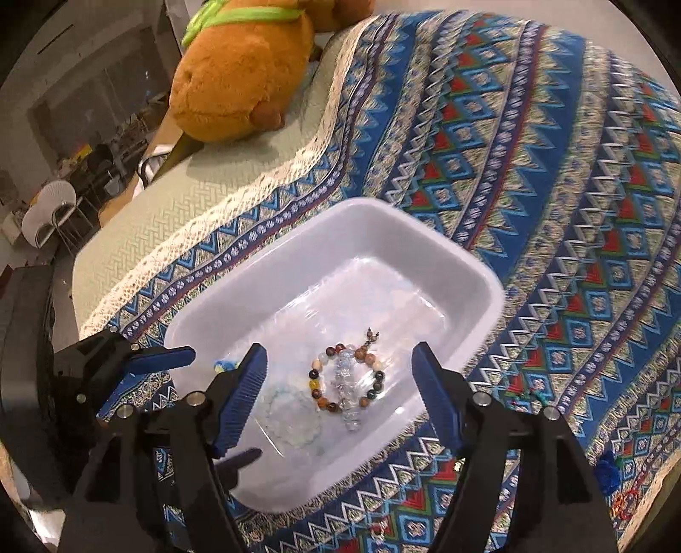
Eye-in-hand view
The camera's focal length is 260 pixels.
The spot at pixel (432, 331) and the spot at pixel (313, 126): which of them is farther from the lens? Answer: spot at pixel (313, 126)
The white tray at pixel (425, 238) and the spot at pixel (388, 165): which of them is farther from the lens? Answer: spot at pixel (388, 165)
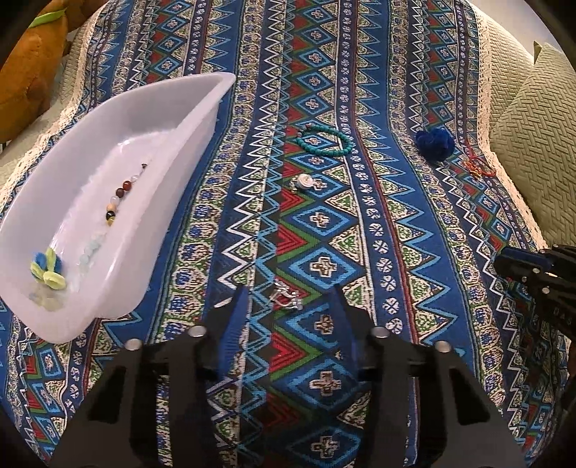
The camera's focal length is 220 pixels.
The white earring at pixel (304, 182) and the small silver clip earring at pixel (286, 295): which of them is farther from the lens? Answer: white earring
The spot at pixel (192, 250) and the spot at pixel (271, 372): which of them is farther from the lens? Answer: spot at pixel (192, 250)
